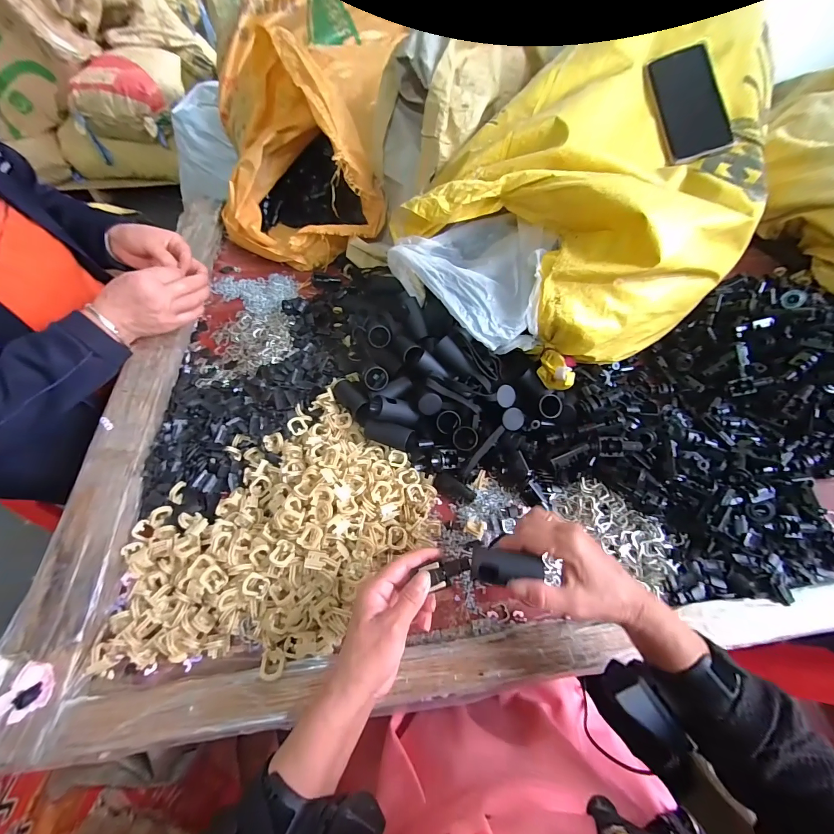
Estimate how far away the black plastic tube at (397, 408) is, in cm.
46.8
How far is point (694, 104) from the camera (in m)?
0.489
